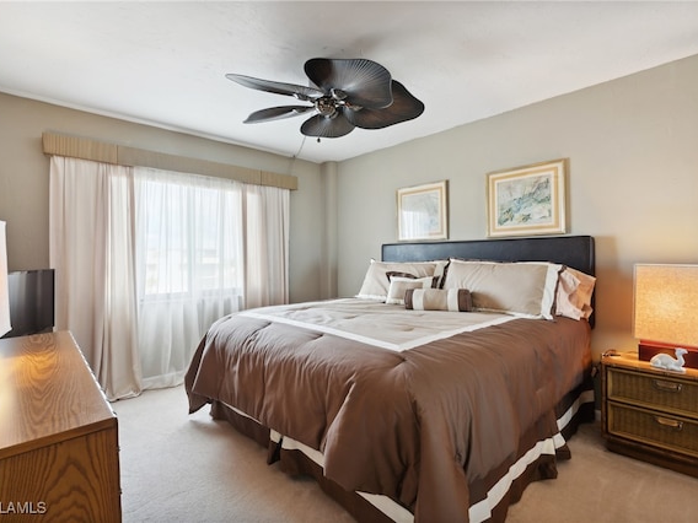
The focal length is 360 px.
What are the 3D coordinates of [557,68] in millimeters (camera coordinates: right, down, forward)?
(1450, -1344, 2466)

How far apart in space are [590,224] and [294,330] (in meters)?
2.40

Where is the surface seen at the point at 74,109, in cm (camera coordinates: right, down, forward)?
(-234, -130, 311)

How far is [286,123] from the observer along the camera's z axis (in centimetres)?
351

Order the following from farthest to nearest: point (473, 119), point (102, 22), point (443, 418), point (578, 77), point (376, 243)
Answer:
point (376, 243) > point (473, 119) > point (578, 77) > point (102, 22) > point (443, 418)

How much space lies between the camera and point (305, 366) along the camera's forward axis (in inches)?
69.1

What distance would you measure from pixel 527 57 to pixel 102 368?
4.08 m

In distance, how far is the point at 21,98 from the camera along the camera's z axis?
2882mm

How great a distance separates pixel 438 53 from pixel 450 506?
2441 millimetres

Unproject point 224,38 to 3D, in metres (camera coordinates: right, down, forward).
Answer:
(-0.74, -1.33, 2.15)

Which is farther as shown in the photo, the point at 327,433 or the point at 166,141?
the point at 166,141

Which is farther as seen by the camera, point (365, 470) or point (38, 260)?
point (38, 260)

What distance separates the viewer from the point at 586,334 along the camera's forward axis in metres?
2.57

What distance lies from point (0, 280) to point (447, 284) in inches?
105

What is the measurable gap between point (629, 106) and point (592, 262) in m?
1.15

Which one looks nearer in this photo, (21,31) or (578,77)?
(21,31)

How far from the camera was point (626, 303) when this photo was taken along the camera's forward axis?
102 inches

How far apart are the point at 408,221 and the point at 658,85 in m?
2.31

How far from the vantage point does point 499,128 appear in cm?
328

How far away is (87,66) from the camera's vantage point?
8.09 feet

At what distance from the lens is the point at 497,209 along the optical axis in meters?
3.29

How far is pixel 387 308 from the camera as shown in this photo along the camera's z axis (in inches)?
114

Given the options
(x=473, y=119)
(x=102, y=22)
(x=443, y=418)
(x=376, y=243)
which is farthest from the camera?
(x=376, y=243)
